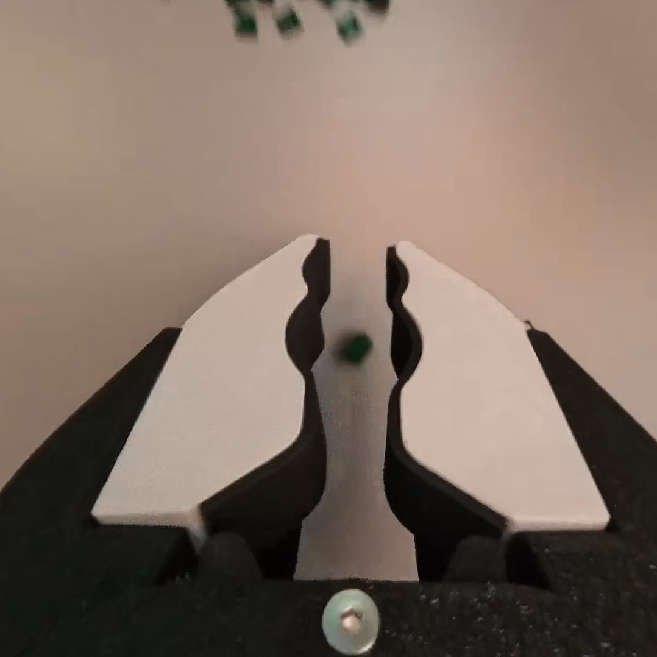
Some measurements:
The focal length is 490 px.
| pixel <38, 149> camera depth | 17.3 centimetres |
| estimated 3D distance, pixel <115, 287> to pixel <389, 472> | 13.5 centimetres |
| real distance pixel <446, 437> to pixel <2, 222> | 17.1 centimetres |
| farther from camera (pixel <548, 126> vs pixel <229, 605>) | pixel <548, 126> |
